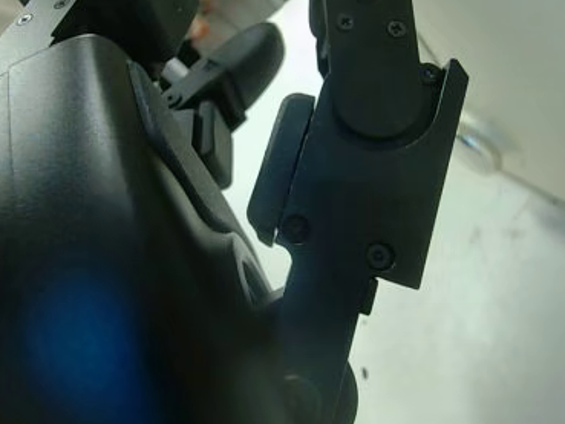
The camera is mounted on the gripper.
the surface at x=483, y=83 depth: 0.092 metres.
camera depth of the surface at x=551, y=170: 0.104 metres.
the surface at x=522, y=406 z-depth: 0.105 metres.
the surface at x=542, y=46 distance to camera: 0.078 metres.
